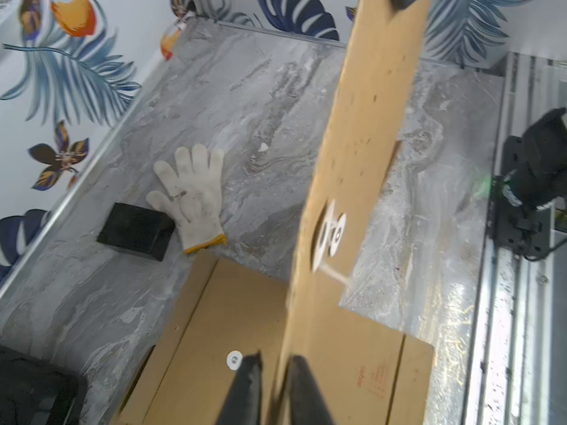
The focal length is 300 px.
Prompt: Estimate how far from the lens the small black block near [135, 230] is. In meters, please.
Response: 0.500 meters

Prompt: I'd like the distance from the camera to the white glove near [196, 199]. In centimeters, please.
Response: 54.9 centimeters

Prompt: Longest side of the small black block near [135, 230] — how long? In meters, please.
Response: 0.112 meters

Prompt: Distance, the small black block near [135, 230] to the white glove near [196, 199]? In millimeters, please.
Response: 110 millimeters

